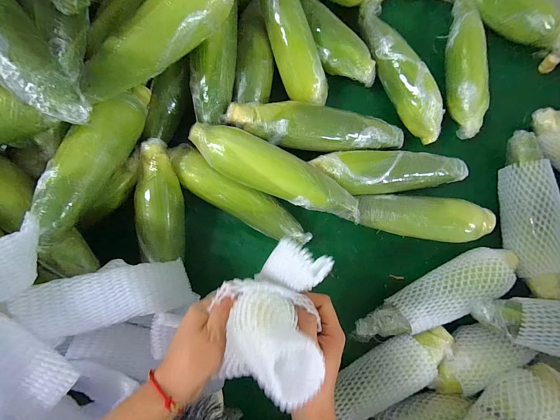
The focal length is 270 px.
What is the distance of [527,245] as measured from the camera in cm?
41.8

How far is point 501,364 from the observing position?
0.39m

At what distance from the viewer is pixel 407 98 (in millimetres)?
428

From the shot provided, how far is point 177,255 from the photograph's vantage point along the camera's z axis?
0.39m

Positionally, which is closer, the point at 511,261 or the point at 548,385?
the point at 548,385

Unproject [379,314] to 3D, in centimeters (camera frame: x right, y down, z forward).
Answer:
(15.1, 15.9, 41.5)

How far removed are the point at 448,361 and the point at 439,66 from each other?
480 millimetres

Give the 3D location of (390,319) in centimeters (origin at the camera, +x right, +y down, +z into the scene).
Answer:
(16.6, 16.4, 40.8)

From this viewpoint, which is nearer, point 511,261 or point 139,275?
point 139,275

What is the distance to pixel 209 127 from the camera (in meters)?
0.35

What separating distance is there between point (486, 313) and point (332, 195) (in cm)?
27.6

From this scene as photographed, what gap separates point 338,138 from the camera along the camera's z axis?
39.8cm

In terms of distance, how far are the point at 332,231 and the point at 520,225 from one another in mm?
291

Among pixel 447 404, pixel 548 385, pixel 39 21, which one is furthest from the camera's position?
pixel 447 404

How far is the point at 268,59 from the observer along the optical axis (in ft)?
1.31

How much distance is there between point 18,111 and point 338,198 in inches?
13.91

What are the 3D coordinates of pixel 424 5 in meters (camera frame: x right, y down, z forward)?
(0.245, -0.348, 0.463)

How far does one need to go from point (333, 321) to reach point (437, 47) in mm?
488

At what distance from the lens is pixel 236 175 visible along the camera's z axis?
0.35 meters

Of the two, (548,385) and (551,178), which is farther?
(551,178)

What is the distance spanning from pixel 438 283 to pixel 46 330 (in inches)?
18.98

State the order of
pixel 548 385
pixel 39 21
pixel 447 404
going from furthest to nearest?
pixel 447 404, pixel 548 385, pixel 39 21

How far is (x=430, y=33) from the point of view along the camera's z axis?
1.530ft
